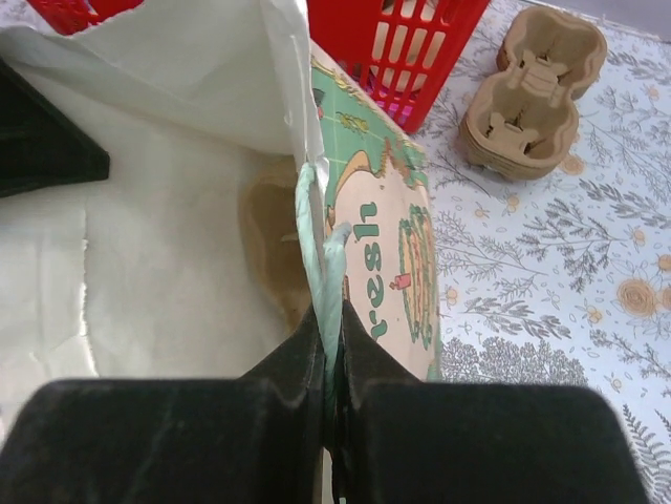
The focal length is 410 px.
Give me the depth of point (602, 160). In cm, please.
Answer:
around 47.1 centimetres
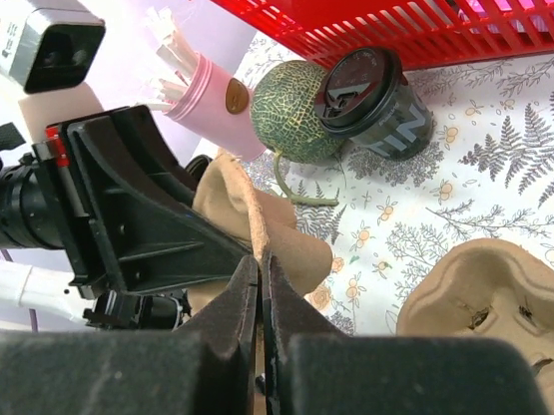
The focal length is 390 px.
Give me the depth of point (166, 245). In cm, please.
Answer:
around 21.6 centimetres
